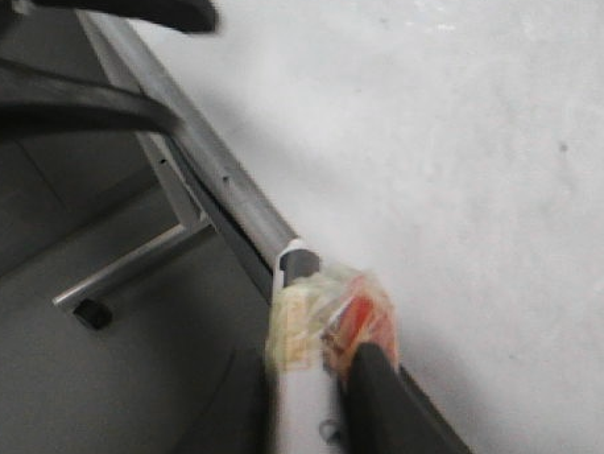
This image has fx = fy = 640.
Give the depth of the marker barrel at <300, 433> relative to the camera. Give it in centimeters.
8.8 cm
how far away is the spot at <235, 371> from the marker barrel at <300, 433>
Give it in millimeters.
18 mm
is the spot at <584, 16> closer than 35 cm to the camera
yes
